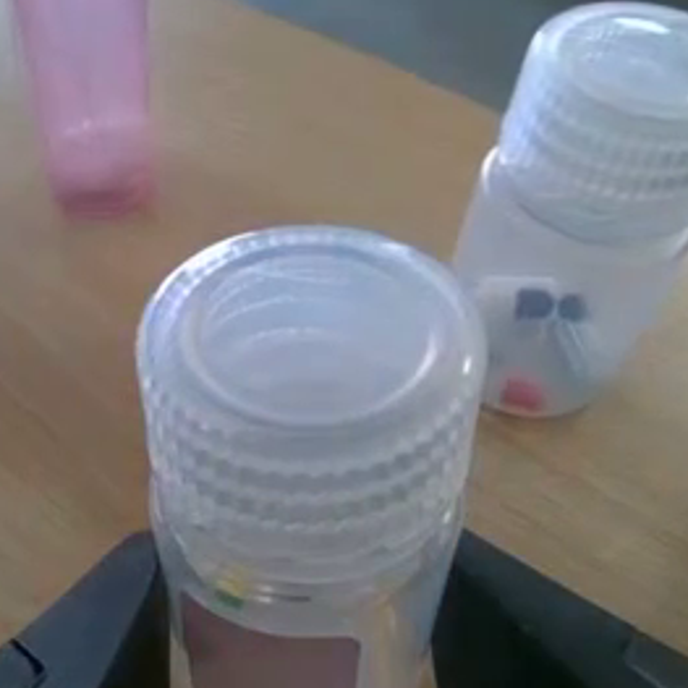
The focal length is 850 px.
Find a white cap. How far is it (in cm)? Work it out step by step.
Location: (639, 103)
Edge pixels: (594, 239), (671, 9)
Size in the image = sqrt((671 - 594)^2 + (239 - 9)^2) = 243 px
Physical size: about 3.5 cm
Distance from the camera = focal length * physical size / size in the image = 850 * 3.5 / 243 = 12.2 cm
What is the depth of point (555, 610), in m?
0.080
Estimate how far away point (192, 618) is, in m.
0.092
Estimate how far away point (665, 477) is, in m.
0.149
